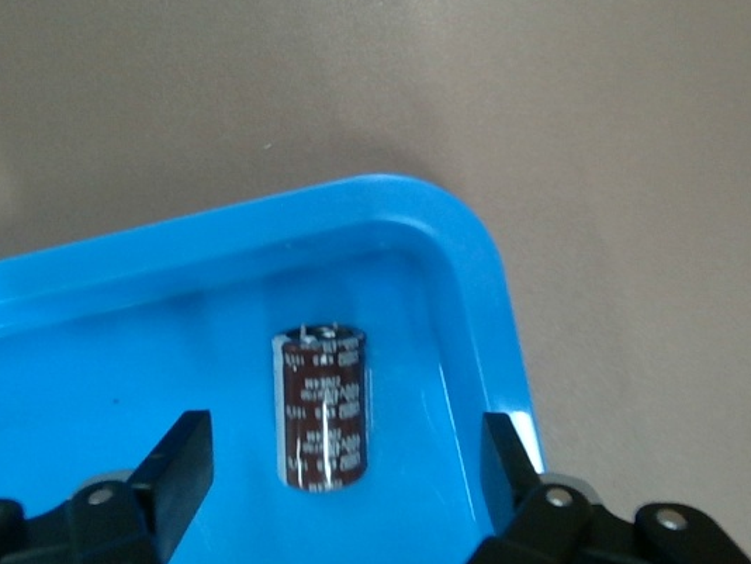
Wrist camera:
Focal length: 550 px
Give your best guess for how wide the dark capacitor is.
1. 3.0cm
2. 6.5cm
1
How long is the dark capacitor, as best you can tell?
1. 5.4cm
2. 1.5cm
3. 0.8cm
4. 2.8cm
1
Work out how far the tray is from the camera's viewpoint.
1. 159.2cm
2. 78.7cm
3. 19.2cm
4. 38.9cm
3
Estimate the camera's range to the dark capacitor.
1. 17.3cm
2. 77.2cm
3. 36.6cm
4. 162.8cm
1
